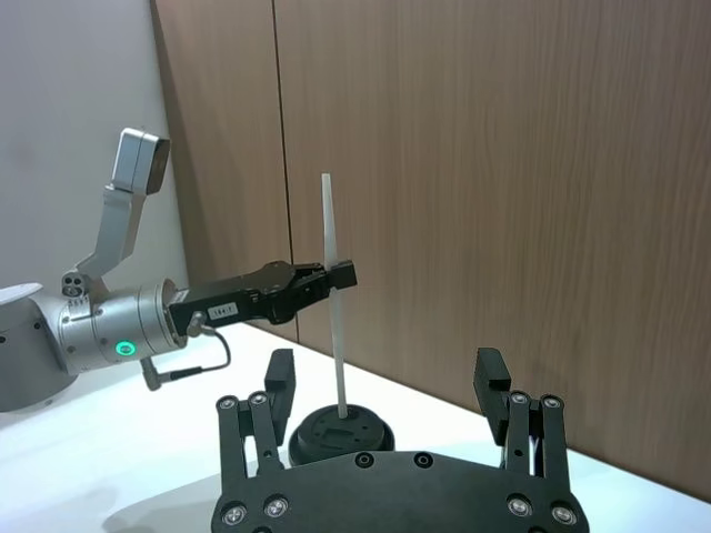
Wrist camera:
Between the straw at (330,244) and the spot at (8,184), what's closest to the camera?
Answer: the straw at (330,244)
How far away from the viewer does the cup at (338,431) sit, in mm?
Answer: 364 mm
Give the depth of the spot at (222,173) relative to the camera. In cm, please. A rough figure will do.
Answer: 79 cm
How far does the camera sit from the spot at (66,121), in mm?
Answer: 740 mm
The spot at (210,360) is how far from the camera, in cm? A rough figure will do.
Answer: 73 cm
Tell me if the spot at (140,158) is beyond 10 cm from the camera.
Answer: yes
